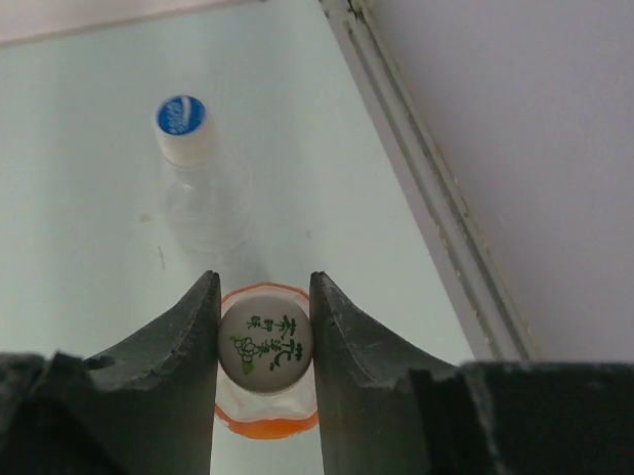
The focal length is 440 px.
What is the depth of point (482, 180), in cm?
44.2
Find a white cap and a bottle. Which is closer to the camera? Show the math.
White cap: pixel (186, 137), depth ≈ 21.2 cm
Bottle: pixel (205, 201), depth ≈ 25.5 cm
Comparison: 21.2 < 25.5
Closer to the camera: white cap
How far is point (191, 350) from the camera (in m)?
0.091
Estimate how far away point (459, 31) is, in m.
0.424
